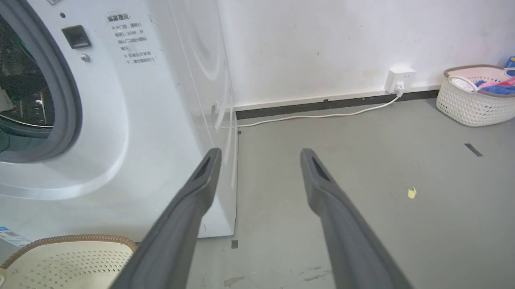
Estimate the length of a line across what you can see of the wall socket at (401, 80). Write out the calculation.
Physical size ≈ 10.6 cm
Opposite edges: (387, 76), (411, 84)
Size in the image = sqrt((411 - 387)^2 + (84 - 76)^2) = 25 px
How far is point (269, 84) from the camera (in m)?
0.80
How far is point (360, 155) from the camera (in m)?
0.67
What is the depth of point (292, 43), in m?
0.70
